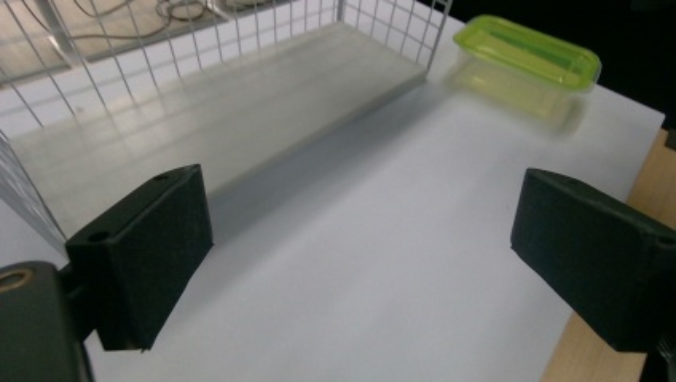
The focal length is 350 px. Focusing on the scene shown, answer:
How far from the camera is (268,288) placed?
237 millimetres

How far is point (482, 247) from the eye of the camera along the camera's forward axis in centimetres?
27.9

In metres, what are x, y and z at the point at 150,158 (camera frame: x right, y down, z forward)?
(-0.153, -0.027, 0.281)

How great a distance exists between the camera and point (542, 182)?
8.6cm

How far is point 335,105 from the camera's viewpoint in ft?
1.144

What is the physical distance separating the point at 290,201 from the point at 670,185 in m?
0.394

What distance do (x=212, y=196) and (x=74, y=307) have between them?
0.706ft

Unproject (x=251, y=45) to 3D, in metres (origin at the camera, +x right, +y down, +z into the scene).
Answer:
(-0.105, -0.176, 0.414)

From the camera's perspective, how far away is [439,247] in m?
0.274

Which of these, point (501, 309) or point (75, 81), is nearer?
point (501, 309)

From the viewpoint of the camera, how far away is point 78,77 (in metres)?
0.355

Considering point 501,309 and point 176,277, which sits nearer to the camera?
point 176,277

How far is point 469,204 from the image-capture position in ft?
1.006

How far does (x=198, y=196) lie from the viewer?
0.302ft

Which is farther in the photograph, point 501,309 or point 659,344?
point 501,309

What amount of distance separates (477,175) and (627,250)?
27.6 centimetres

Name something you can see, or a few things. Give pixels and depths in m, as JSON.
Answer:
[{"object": "lime-green lid", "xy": [530, 51], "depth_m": 0.447}]
